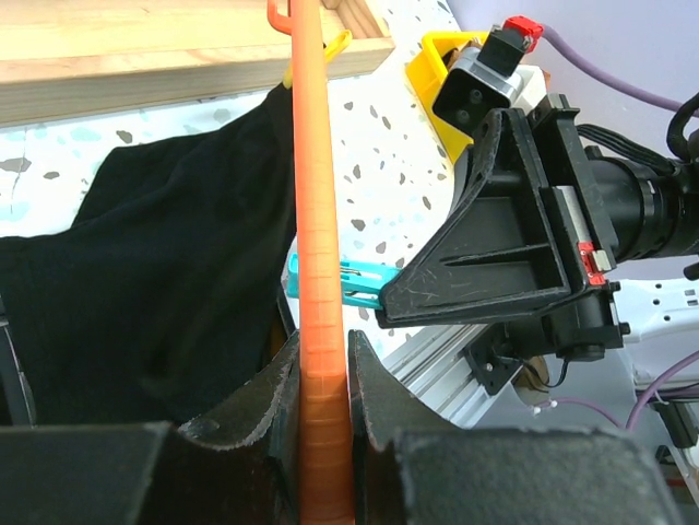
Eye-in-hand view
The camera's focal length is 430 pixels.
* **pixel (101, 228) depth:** 28 centimetres.
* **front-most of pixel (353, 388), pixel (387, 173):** Pixel (353, 388).
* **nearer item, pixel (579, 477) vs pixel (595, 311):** Pixel (579, 477).
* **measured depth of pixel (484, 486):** 3 centimetres.
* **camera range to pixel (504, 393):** 54 centimetres.
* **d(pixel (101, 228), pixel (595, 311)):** 47 centimetres.
